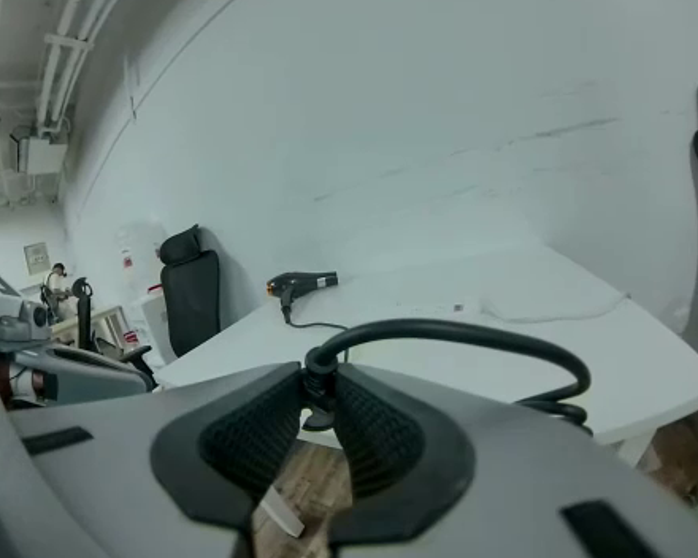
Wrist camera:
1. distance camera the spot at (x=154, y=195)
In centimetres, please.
120
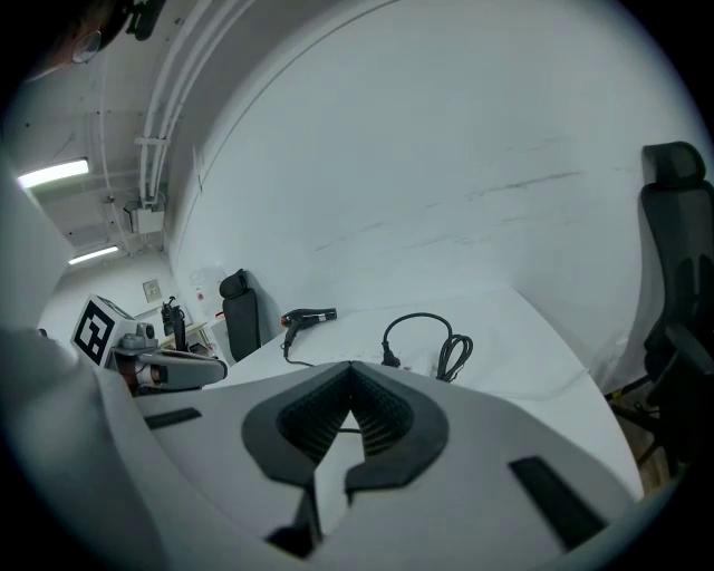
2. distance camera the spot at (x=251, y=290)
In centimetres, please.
98
